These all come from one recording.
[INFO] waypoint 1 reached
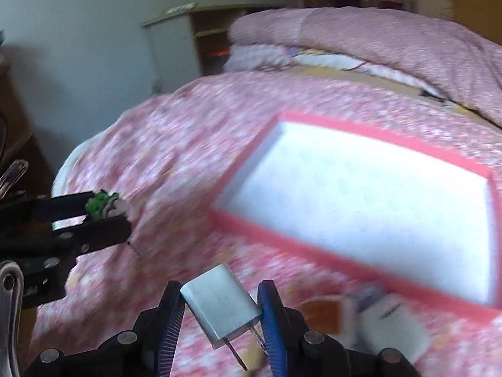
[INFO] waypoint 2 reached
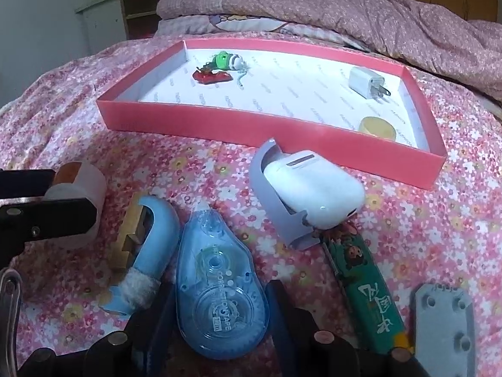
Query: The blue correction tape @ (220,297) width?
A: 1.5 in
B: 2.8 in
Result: A
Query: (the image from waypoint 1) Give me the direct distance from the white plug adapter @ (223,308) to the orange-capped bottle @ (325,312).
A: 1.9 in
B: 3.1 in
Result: B
